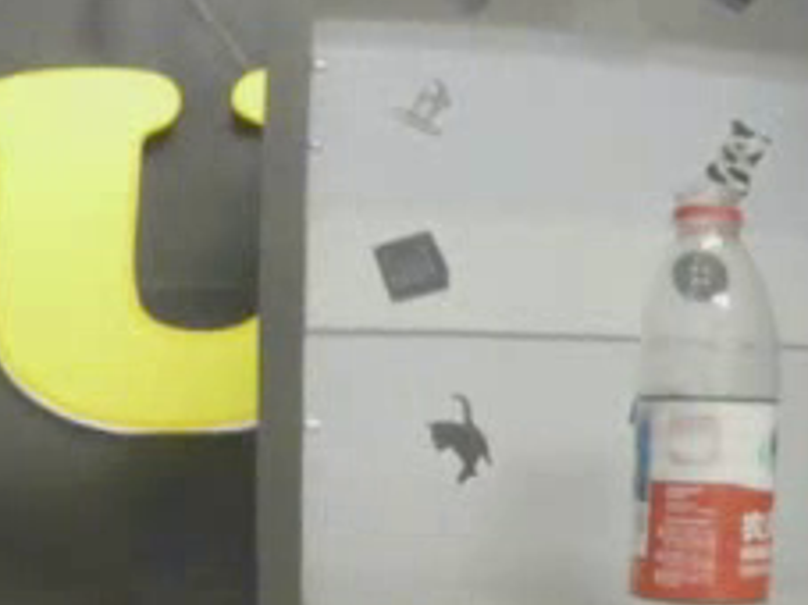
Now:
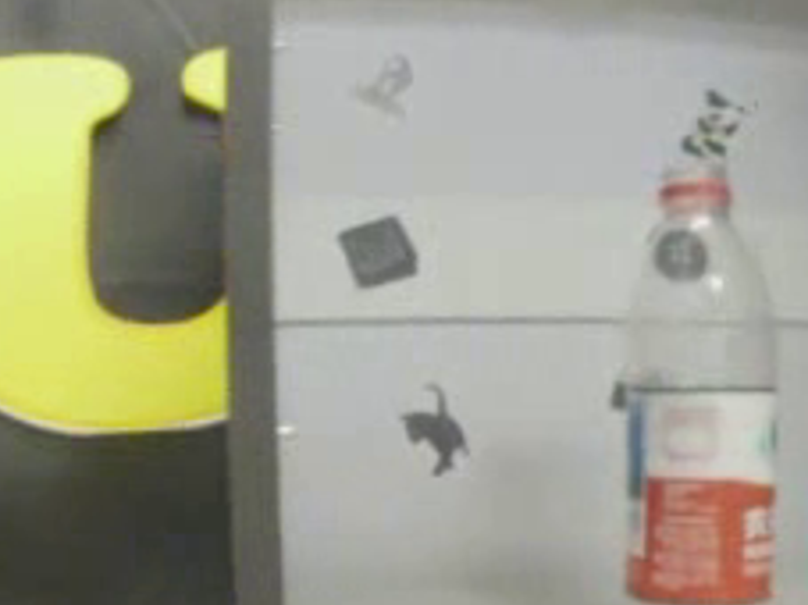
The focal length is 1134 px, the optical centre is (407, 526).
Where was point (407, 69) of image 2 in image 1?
[444, 92]
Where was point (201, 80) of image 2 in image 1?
[248, 96]
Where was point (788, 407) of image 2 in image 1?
[791, 420]
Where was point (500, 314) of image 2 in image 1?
[524, 329]
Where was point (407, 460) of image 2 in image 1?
[432, 466]
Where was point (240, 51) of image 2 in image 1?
[282, 70]
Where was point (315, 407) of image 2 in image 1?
[343, 411]
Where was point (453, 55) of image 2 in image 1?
[489, 79]
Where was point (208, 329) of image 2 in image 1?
[245, 336]
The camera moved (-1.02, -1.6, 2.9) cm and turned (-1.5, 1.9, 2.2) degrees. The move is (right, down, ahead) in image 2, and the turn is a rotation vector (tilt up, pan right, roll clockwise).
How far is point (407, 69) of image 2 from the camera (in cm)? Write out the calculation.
In image 1: (444, 92)
Lens distortion: too large to triangulate
Depth ≈ 63.8 cm
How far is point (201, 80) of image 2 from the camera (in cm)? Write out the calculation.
In image 1: (248, 96)
Lens distortion: too large to triangulate
Depth ≈ 78.7 cm
